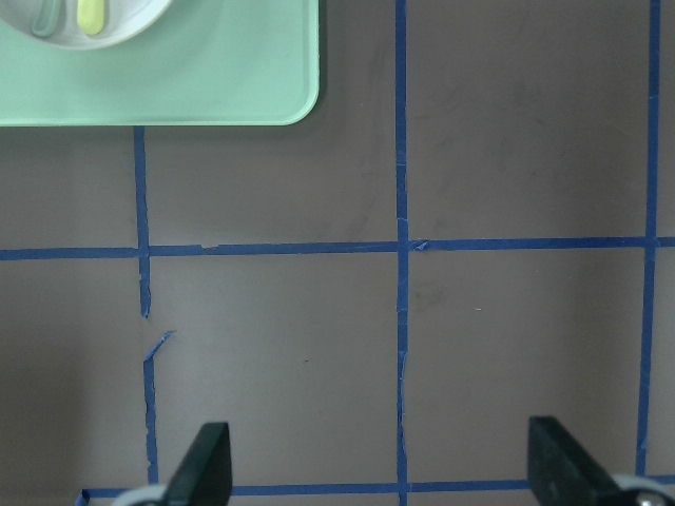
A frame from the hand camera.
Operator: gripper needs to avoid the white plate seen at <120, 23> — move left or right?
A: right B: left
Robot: A
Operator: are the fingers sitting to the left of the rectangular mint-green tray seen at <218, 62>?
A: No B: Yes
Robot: A
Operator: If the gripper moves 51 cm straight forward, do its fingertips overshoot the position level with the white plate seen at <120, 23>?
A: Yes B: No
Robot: A
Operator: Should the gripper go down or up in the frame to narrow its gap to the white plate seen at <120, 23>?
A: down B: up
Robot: B
